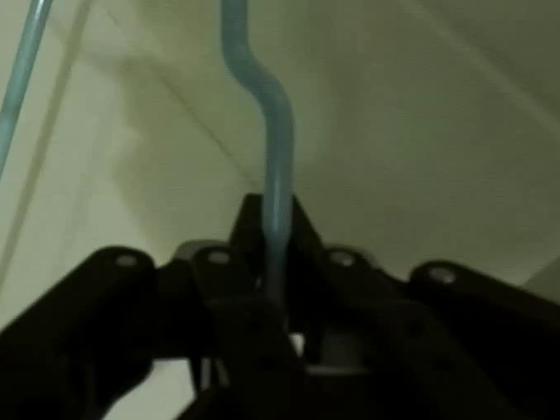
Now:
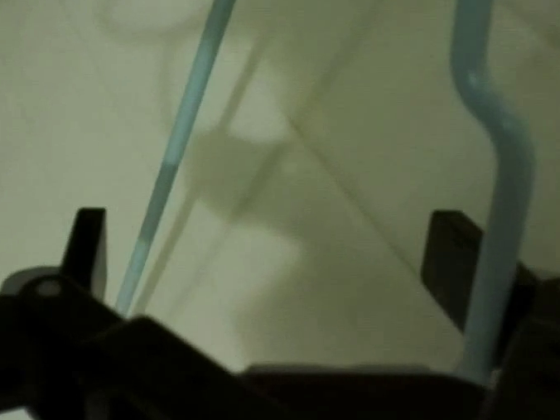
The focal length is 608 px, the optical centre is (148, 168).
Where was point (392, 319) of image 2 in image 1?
[213, 209]
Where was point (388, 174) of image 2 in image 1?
[202, 75]
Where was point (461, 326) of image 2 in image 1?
on the gripper
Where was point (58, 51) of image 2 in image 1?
out of view
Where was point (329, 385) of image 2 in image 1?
on the gripper
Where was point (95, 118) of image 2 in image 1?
out of view
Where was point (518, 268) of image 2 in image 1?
on the gripper
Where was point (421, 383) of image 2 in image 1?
on the gripper
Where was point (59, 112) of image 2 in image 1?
out of view
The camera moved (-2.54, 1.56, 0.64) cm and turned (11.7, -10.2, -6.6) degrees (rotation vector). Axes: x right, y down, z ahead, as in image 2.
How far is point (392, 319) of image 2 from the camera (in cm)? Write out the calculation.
In image 1: (213, 209)
Lens distortion: small
With the camera's turn undone = (213, 209) rotated by (-11.7, 10.2, 6.6) degrees = (317, 356)
Shift in x = 317 - 392 = -75 px
Pixels from centre = 317 - 148 = 169 px
Depth = (focal length × move right - pixels from centre × move ahead) / shift = (608 × (-2.54) - 169 × 0.64) / (-75) = (-1544.32 - 108.16) / (-75) = -1652.48 / (-75) = 22.0 cm
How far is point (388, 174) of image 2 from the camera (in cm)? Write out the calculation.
In image 1: (202, 75)
Lens distortion: small
With the camera's turn undone = (202, 75) rotated by (-11.7, 10.2, 6.6) degrees = (317, 212)
Shift in x = 317 - 388 = -71 px
Pixels from centre = 317 - 148 = 169 px
Depth = (focal length × move right - pixels from centre × move ahead) / shift = (608 × (-2.54) - 169 × 0.64) / (-71) = (-1544.32 - 108.16) / (-71) = -1652.48 / (-71) = 23.3 cm
